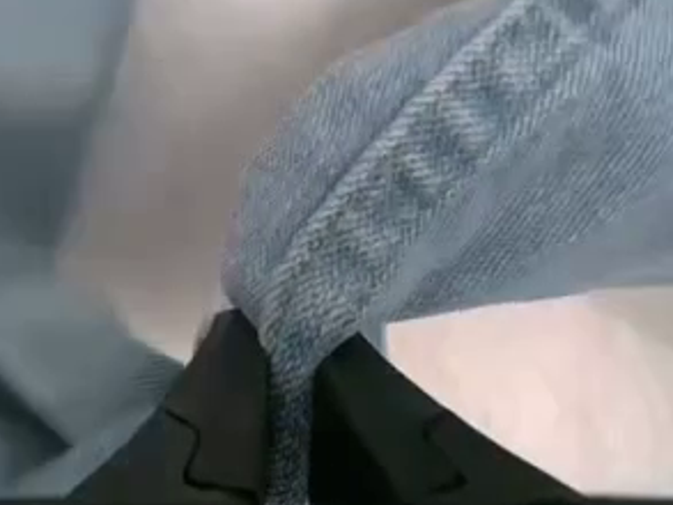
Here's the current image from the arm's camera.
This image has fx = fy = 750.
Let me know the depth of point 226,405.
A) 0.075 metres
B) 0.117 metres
A
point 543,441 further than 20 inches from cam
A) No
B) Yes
A
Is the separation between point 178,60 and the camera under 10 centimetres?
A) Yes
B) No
B
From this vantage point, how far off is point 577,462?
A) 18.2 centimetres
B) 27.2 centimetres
B
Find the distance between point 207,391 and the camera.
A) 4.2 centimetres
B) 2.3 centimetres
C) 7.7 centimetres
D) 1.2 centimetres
C
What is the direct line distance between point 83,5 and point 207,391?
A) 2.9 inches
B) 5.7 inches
B
